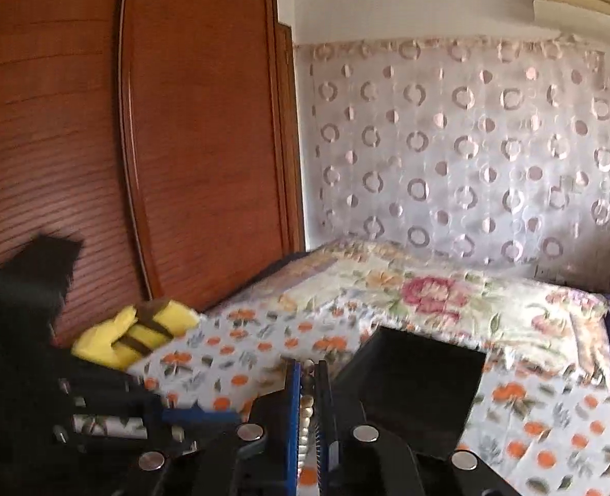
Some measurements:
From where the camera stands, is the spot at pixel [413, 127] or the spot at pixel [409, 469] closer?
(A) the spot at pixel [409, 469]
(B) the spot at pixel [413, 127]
A

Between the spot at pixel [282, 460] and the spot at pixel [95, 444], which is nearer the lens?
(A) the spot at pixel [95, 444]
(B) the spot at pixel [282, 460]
B

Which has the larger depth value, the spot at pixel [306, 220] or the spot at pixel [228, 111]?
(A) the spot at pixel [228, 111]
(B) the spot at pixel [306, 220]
B

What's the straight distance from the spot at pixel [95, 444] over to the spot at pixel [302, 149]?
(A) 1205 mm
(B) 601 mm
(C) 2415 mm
C

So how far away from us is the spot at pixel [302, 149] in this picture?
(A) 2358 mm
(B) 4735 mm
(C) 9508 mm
A

